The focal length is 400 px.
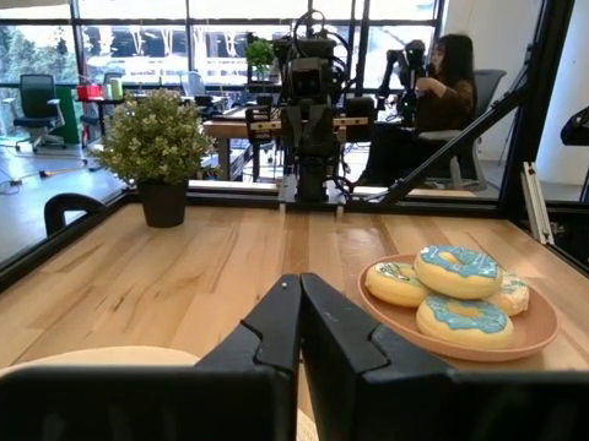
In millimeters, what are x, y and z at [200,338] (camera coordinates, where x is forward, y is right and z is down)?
(380, -92, 115)

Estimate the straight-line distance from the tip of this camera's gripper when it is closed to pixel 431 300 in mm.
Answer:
317

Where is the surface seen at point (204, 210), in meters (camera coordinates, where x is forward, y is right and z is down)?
(0.744, -0.172, -0.020)

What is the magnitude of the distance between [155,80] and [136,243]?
154.87 inches

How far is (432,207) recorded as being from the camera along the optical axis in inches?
28.78

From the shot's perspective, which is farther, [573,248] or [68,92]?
[68,92]

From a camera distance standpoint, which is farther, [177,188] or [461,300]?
[177,188]

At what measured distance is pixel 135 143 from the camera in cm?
55.3

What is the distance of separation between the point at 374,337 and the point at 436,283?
0.35m

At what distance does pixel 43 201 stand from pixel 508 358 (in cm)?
389.7

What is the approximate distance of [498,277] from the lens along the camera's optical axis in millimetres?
388

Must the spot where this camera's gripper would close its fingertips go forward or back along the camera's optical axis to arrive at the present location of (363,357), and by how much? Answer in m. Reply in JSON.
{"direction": "back", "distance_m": 0.046}

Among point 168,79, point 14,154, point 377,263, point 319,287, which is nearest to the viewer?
point 319,287

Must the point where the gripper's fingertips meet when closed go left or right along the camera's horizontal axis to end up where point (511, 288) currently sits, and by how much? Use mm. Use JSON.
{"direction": "right", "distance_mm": 219}

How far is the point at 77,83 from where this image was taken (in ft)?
13.39

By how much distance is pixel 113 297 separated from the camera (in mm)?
442

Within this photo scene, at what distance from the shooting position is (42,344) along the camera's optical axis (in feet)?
1.16

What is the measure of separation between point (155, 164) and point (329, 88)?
28.0 centimetres

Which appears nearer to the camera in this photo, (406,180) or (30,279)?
(30,279)

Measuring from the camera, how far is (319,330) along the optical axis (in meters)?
0.08

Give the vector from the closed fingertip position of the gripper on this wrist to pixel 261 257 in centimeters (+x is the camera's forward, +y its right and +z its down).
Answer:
(45.1, -4.9, 3.3)

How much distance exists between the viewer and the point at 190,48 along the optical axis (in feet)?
12.79

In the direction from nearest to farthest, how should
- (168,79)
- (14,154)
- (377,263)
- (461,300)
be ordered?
(461,300) < (377,263) < (168,79) < (14,154)

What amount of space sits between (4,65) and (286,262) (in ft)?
16.39

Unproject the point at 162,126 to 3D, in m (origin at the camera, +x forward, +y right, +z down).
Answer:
(0.566, -0.192, -0.136)

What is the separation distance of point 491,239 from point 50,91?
475.5 cm

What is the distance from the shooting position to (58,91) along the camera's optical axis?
4.11 metres
